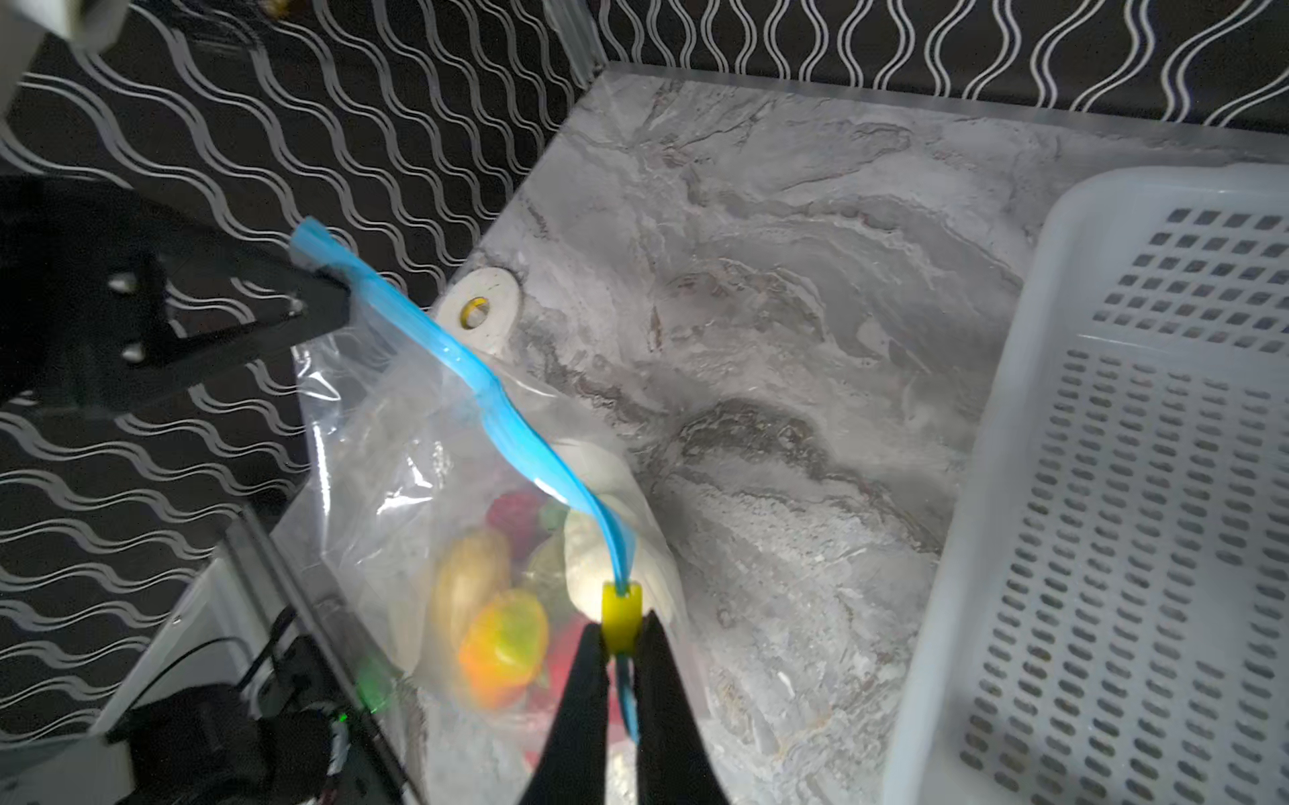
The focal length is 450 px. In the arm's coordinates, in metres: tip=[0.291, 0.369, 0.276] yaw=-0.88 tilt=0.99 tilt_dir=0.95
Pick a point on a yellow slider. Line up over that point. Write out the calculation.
Yellow slider: pixel (622, 608)
Going straight down, the gripper lands at: (755, 635)
Offset right in the image ≈ 0.004 m
Offset up in the image ≈ 0.007 m
Image right, in the arm's axes = (cos(yaw), sin(yaw)) = (cos(-0.88), sin(-0.88)) = (0.637, -0.771)
Image up, in the arm's axes = (-sin(yaw), cos(yaw)) = (0.771, 0.637)
Move = offset right · image right + offset up · image up = 0.004 · (0.637, -0.771) + 0.007 · (0.771, 0.637) = (0.008, 0.001) m
New position = tip + move = (0.291, 0.369) + (0.008, 0.001) = (0.299, 0.370) m
Length of the move = √(0.008² + 0.001²) = 0.008 m
Already lined up (within 0.02 m)? 0.008 < 0.02, so yes
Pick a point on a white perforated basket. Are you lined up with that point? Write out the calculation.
White perforated basket: pixel (1130, 488)
Going straight down, the gripper lands at: (755, 635)
Offset right in the image ≈ 0.228 m
Offset up in the image ≈ 0.071 m
Image right, in the arm's axes = (cos(yaw), sin(yaw)) = (cos(-0.88), sin(-0.88)) = (0.637, -0.771)
Image up, in the arm's axes = (-sin(yaw), cos(yaw)) = (0.771, 0.637)
Move = offset right · image right + offset up · image up = 0.228 · (0.637, -0.771) + 0.071 · (0.771, 0.637) = (0.200, -0.131) m
New position = tip + move = (0.291, 0.369) + (0.200, -0.131) = (0.491, 0.238) m
Length of the move = √(0.200² + (-0.131)²) = 0.239 m
Lined up (within 0.02 m)? 0.239 ≥ 0.02, so no
